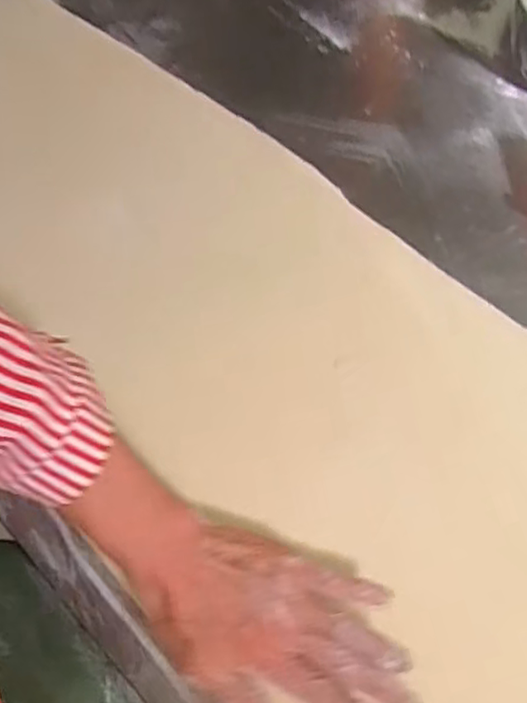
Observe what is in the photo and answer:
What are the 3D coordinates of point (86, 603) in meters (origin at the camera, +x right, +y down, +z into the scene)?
(-0.121, 0.173, 0.473)

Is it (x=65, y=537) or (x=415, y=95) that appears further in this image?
(x=415, y=95)

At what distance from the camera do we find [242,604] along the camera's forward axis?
40.5 centimetres

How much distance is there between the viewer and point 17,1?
717 millimetres

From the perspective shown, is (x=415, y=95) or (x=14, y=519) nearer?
(x=14, y=519)

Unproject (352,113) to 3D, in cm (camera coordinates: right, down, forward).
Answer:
(8.8, -23.2, 62.1)

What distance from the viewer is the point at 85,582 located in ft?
1.573

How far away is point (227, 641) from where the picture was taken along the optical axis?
0.397 metres

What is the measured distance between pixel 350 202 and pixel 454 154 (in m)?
0.115

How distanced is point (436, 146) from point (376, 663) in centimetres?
43.7

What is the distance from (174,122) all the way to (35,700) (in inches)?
20.57

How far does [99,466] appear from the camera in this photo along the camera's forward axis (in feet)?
1.226

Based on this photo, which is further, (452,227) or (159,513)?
(452,227)

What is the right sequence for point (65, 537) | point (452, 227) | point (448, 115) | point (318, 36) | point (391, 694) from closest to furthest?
point (391, 694), point (65, 537), point (452, 227), point (448, 115), point (318, 36)

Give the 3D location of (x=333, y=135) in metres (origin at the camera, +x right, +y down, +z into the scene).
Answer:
(0.069, -0.209, 0.619)

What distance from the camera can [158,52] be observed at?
0.714 meters

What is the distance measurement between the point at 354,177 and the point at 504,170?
13.6cm

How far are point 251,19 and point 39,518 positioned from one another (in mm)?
539

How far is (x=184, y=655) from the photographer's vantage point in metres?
0.400

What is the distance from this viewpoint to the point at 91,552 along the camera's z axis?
48.3cm

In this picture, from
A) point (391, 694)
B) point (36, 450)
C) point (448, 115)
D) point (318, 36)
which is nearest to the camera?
point (36, 450)

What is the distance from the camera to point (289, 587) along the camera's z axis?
413 millimetres

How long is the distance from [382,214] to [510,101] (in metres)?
0.179
